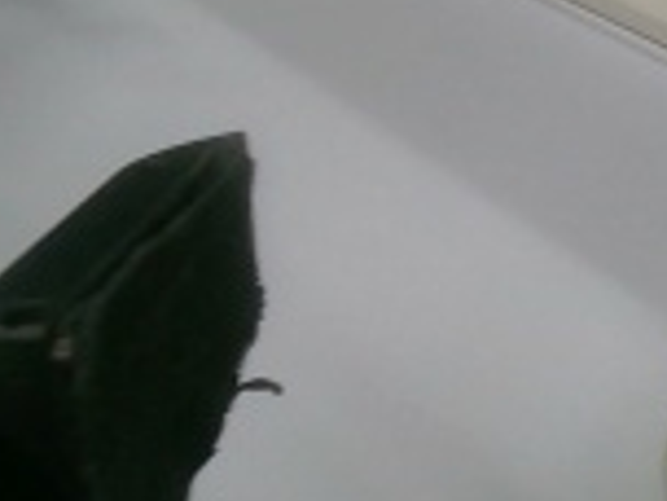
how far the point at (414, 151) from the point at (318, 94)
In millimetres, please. 44mm
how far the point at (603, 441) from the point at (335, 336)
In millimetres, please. 71mm
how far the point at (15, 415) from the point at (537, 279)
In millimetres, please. 191mm
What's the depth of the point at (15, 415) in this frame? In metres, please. 0.068m
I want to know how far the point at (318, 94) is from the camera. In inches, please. 12.3in
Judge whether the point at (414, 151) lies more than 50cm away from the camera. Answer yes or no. no
